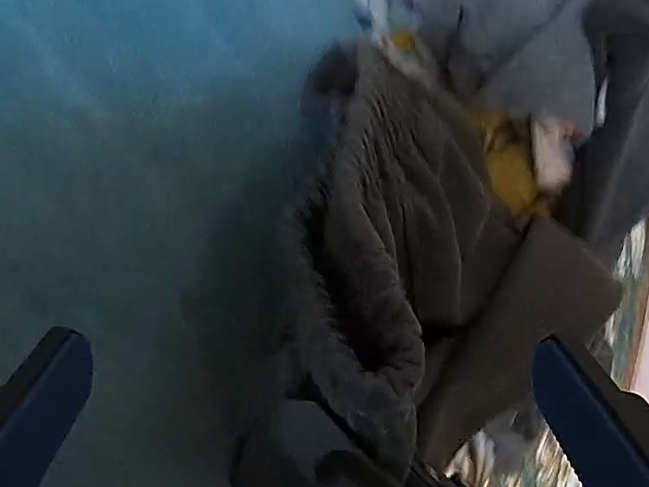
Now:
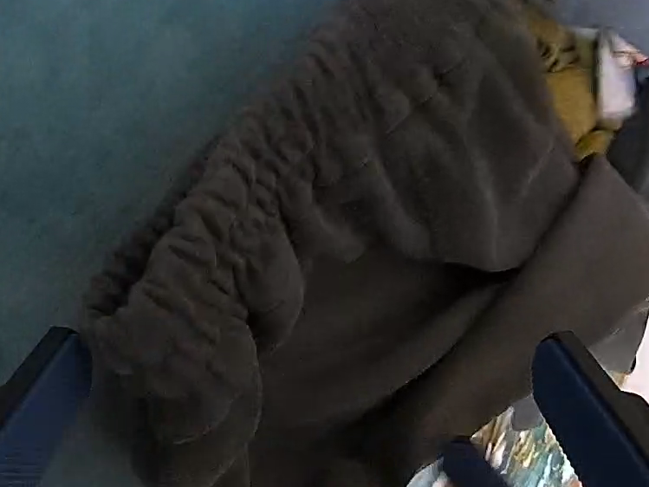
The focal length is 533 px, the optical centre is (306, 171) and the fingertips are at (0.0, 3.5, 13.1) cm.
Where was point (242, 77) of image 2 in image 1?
[211, 197]
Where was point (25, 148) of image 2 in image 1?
[52, 264]
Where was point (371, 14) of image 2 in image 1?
[312, 133]
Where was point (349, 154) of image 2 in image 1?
[309, 247]
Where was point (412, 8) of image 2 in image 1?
[345, 123]
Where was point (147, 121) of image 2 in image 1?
[141, 238]
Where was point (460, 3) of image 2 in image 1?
[389, 112]
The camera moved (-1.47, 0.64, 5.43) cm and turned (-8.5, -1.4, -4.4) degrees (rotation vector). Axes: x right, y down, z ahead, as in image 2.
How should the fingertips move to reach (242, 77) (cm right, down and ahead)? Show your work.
Match in image 1: (211, 197)
Lens distortion: small
Without the rotation = (211, 197) rotated by (8.5, 1.4, 4.4) degrees = (225, 111)
Disparity in y = 111 - 77 = 34 px
Pixels from centre = 111 - 171 = -60 px
Depth = (focal length * move down - pixels from centre * move ahead) / disparity = (533 * 0.64 - (-60) * 5.43) / 34 = (341.12 - (-325.8)) / 34 = 666.92 / 34 = 19.6 cm
Right of the camera = (x - centre x) * depth / focal length = (242 - 306) * 19.6 / 533 = -2.4 cm
Down from the camera = (y - centre y) * depth / focal length = (77 - 171) * 19.6 / 533 = -3.5 cm
From the fingertips = (right, down, depth) - fingertips = (-2.4, -3.5, 19.6) - (0.0, 3.5, 13.1) = (-2.4, -7.0, 6.5) cm
Is that point where the fingertips would close? no
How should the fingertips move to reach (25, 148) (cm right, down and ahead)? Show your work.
Match in image 1: (52, 264)
Lens distortion: too large to triangulate
Depth ≈ 13.6 cm
Right of the camera ≈ -8.0 cm
Down from the camera ≈ -0.7 cm
From the fingertips = (right, down, depth) - fingertips = (-8.0, -0.7, 13.6) - (0.0, 3.5, 13.1) = (-8.0, -4.2, 0.5) cm
Is that point where the fingertips would close? no
